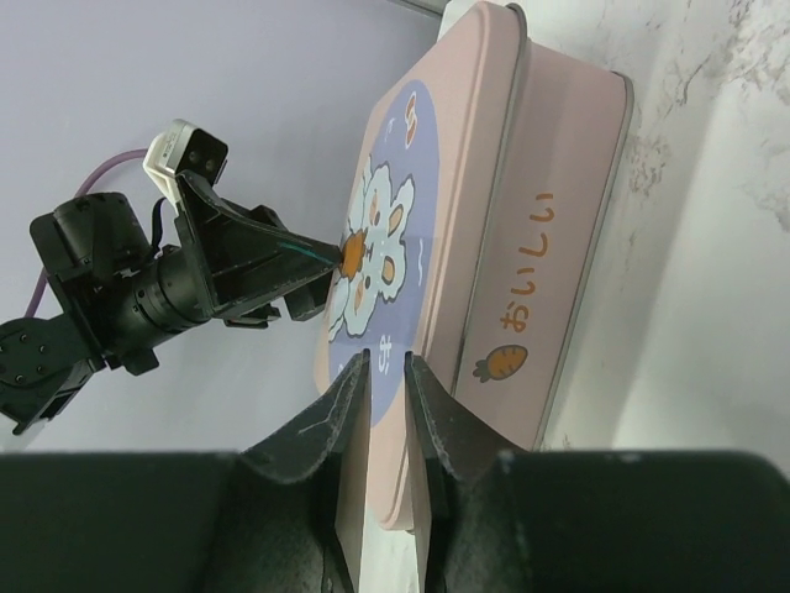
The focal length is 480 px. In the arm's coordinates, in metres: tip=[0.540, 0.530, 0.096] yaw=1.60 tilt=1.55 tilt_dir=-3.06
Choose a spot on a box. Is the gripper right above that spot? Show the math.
Box: at (491, 148)
Where the gripper would land: (587, 403)
Error right in the picture ≈ 0.051 m (measured parallel to the ground, though from here the point appears left of the landing spot)
Error up in the picture ≈ 0.052 m
Picture right, in the arm's axes = (cos(yaw), sin(yaw)) = (cos(1.60), sin(1.60)) = (-0.029, 1.000)
Picture up, in the arm's axes = (-sin(yaw), cos(yaw)) = (-1.000, -0.029)
Move = error right × picture right + error up × picture up = 0.051 × (-0.029, 1.000) + 0.052 × (-1.000, -0.029) = (-0.053, 0.049) m
Goal = tip + move = (0.540, 0.530) + (-0.053, 0.049) = (0.487, 0.579) m
Distance to move = √((-0.053)² + 0.049²) = 0.072 m
Lined up (within 0.02 m)? 0.072 ≥ 0.02, so no
